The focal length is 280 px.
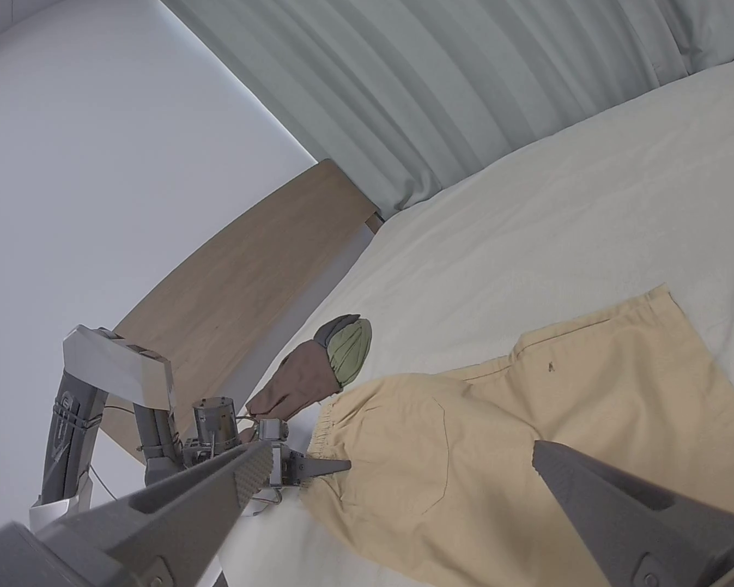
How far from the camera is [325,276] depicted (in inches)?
49.19

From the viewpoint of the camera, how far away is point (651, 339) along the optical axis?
0.556ft

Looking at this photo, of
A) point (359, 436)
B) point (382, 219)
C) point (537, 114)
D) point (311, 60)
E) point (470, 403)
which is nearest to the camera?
point (470, 403)

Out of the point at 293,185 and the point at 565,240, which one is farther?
the point at 293,185

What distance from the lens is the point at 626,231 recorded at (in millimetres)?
279

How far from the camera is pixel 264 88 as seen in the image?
4.047 ft

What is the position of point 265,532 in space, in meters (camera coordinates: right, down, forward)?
(-0.169, 0.366, 0.348)

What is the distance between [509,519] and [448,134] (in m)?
1.258

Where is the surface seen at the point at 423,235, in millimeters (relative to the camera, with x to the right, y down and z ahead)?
(178, -187, 882)

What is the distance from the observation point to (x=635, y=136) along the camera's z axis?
0.412m

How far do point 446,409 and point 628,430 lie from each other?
0.168 meters

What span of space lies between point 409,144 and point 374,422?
1222 millimetres

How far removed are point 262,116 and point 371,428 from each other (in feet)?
5.198

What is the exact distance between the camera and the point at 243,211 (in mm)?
1171

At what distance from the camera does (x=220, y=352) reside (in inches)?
36.55

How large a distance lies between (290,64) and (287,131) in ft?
1.159

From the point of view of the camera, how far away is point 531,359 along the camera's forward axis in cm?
24.7

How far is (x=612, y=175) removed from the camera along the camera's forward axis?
1.265 feet

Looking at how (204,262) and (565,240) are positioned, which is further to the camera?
(204,262)

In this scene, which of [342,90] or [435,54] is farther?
[342,90]

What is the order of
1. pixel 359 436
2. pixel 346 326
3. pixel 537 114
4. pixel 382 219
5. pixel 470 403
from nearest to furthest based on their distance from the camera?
1. pixel 470 403
2. pixel 359 436
3. pixel 346 326
4. pixel 537 114
5. pixel 382 219

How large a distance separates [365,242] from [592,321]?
1264 mm

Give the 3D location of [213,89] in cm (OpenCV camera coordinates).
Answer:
(-81.2, -103.8, 119.1)
